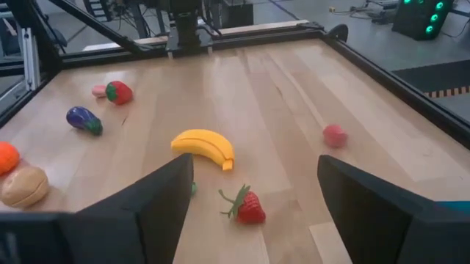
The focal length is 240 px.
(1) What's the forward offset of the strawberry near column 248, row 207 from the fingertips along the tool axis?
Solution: 10.6 cm
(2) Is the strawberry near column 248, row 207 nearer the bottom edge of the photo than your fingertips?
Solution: yes
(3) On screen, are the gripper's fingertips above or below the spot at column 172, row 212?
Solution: above
